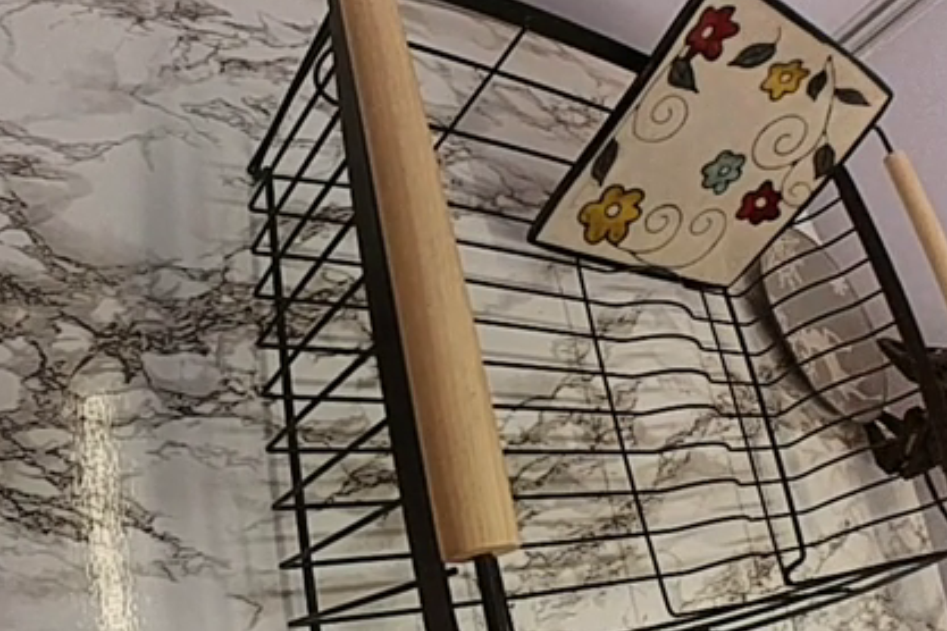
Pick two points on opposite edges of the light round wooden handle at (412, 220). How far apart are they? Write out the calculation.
True span ≈ 1.8 cm
Edge pixels: (382, 226), (449, 213)
Span in the image = sqrt((449 - 382)^2 + (226 - 213)^2) = 68 px
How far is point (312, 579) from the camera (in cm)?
32.1
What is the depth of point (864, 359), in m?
0.720
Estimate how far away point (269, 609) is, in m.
0.331
